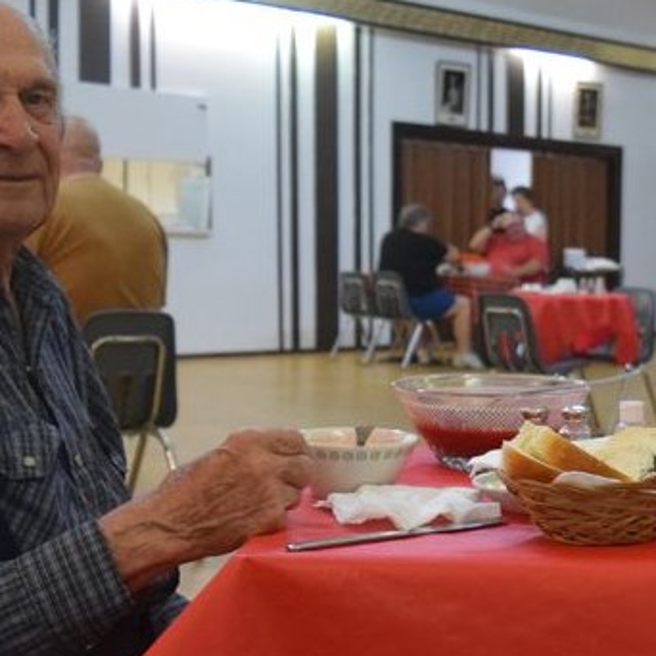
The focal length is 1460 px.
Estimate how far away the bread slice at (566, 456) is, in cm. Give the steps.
Opposite edges: (503, 459), (627, 476)
Real size ≈ 11.0 cm
Apparent size = √((627 - 503)² + (476 - 459)²) = 125 px
Depth = focal length · real size / apparent size = 1460 · 11.0 / 125 = 128.5 cm
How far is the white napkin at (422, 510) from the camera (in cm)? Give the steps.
Opposite edges: (322, 505), (501, 511)
Real size ≈ 16.9 cm
Apparent size = √((501 - 322)² + (511 - 505)²) = 179 px
Depth = focal length · real size / apparent size = 1460 · 16.9 / 179 = 137.8 cm
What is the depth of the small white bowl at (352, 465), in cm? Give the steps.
Opposite edges: (309, 456), (417, 440)
Real size ≈ 11.5 cm
Apparent size = √((417 - 309)² + (456 - 440)²) = 109 px
Depth = focal length · real size / apparent size = 1460 · 11.5 / 109 = 154.0 cm
